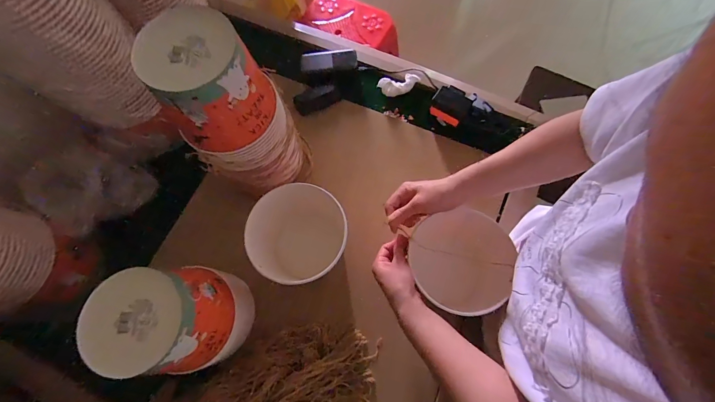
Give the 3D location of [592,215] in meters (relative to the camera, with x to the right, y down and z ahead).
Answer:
(0.237, 0.014, 0.324)

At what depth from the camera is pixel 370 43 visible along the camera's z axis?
102.9cm

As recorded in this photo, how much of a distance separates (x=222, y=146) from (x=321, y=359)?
387mm

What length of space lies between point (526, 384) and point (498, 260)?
0.187 metres

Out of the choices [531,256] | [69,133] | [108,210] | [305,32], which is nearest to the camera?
[531,256]

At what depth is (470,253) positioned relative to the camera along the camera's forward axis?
503mm

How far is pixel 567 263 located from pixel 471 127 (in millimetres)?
428

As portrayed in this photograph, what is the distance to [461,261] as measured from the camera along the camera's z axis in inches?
19.85

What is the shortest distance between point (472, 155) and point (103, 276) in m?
0.782

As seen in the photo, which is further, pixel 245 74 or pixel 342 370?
pixel 342 370

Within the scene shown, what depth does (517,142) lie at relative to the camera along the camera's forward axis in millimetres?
458

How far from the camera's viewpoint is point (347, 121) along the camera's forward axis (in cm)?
73.6

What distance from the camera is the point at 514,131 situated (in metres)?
0.669

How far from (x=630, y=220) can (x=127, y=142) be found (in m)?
0.745

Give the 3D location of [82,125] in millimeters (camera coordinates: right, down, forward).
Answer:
(-472, -130, 552)

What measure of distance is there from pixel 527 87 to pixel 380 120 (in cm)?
68.9

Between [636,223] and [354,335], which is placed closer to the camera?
[636,223]

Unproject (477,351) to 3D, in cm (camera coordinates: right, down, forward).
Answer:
(16.1, 20.3, 43.3)

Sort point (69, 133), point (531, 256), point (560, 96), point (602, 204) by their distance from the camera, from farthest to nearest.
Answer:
point (560, 96), point (69, 133), point (531, 256), point (602, 204)

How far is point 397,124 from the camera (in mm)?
725

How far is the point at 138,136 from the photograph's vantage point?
60.8cm

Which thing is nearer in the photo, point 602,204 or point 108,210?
point 602,204

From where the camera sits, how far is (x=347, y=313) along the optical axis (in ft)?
1.976
